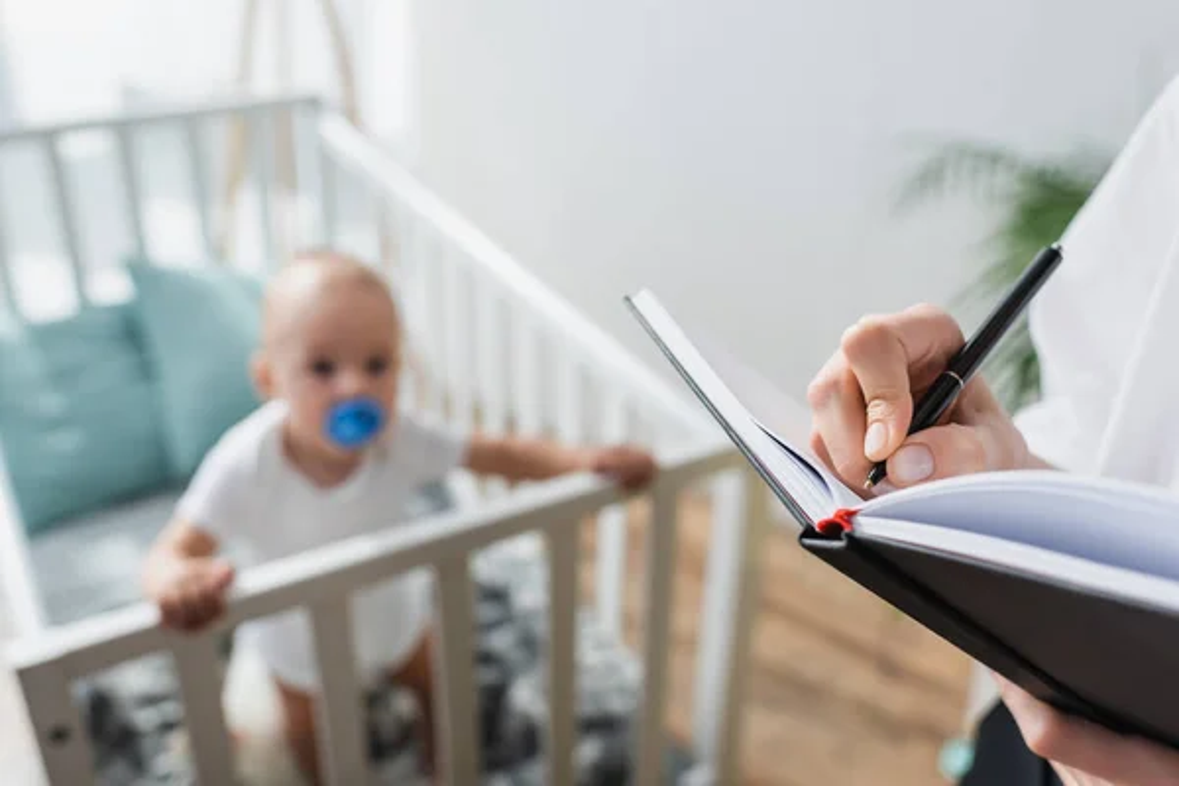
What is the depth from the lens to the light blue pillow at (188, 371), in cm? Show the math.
Edge pixels: (140, 262), (187, 479)
True span across the line of sight: about 32.3 cm
Apparent span = sqrt((187 - 140)^2 + (479 - 262)^2) = 222 px
Focal length: about 1180 px
Depth = focal length * true span / apparent span = 1180 * 32.3 / 222 = 171.7 cm
